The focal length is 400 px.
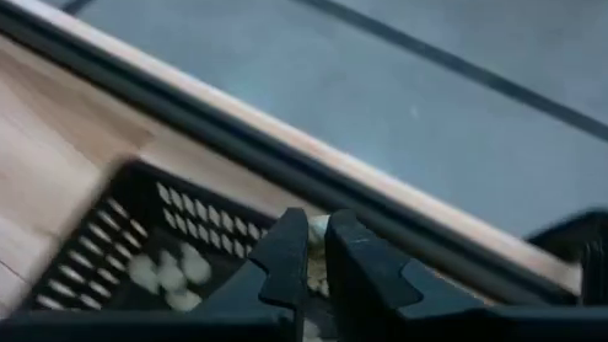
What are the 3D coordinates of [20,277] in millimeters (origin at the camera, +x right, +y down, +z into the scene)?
(-150, 56, 204)

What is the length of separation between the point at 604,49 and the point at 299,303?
1.940 m

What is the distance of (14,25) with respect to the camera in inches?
10.49

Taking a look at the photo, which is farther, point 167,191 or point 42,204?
point 42,204

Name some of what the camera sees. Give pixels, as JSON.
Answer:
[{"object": "small pale trinket", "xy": [318, 230]}]

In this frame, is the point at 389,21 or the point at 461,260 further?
the point at 389,21

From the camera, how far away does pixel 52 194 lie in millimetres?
226

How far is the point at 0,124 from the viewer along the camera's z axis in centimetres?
24.4

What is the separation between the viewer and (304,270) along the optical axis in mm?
73

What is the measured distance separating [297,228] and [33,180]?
0.211m

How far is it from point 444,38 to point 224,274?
1.502 metres

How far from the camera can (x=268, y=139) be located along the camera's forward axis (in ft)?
0.775

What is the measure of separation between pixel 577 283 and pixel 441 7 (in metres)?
1.574

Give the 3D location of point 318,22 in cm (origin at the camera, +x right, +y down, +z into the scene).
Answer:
(5.3, -54.4, 146.7)

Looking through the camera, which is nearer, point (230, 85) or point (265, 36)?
point (230, 85)

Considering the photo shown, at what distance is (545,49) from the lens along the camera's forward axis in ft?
4.997

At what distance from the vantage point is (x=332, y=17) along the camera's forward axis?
1.488 meters

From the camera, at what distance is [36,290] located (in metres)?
0.156
